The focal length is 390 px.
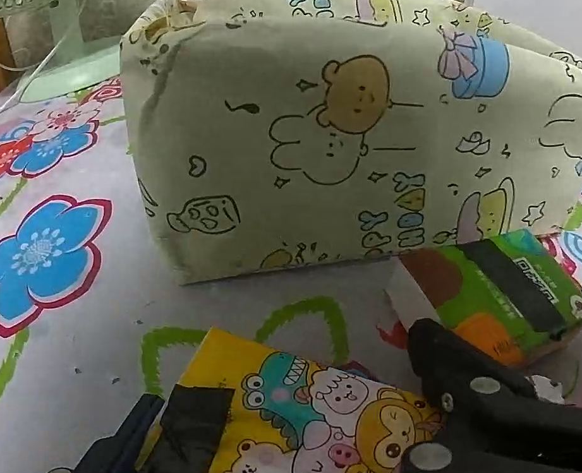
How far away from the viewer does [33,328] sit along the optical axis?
5.34 inches

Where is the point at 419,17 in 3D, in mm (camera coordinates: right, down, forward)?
(85, -153, 226)

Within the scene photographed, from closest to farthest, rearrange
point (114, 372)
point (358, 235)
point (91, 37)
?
point (114, 372) < point (358, 235) < point (91, 37)

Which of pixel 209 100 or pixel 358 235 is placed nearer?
pixel 209 100

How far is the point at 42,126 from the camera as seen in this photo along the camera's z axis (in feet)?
0.929

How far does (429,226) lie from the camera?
0.150 meters

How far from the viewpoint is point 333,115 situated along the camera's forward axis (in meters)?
0.106

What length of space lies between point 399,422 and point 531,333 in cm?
5.8

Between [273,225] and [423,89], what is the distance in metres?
0.066

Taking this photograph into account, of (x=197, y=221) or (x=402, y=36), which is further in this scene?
(x=197, y=221)

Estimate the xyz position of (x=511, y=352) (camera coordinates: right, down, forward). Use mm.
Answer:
(69, 34, 103)

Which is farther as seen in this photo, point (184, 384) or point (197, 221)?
point (197, 221)

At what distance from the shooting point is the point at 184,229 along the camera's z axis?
12.6 centimetres

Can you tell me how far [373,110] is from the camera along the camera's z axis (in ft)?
0.349

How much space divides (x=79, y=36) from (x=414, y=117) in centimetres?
42.9

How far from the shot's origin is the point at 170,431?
0.284 feet

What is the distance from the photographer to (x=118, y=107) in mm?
297

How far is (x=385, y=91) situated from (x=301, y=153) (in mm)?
31

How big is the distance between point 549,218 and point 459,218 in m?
0.061

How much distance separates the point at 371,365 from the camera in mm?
128

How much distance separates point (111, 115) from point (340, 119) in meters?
0.246

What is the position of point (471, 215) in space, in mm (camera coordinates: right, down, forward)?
(75, -11, 150)

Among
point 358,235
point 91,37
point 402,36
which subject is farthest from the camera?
point 91,37
